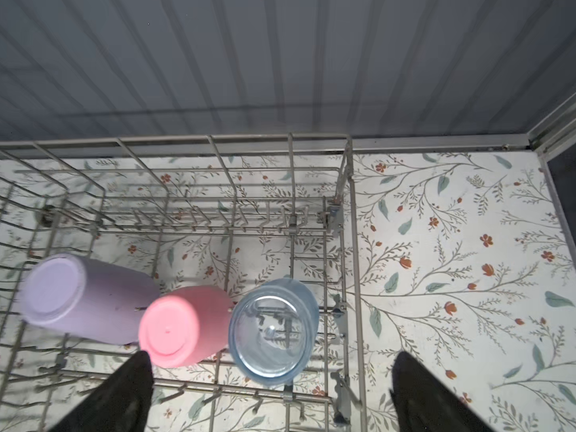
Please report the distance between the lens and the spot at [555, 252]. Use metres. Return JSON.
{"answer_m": 0.384}

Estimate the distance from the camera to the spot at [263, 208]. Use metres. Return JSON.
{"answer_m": 0.432}

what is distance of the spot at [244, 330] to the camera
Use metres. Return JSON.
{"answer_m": 0.202}

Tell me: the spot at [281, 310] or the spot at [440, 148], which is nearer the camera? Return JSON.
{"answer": "spot at [281, 310]"}

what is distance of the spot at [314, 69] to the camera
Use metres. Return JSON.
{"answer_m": 0.359}

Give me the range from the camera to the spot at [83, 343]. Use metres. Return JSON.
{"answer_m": 0.376}

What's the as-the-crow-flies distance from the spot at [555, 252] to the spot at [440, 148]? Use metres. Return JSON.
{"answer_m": 0.199}

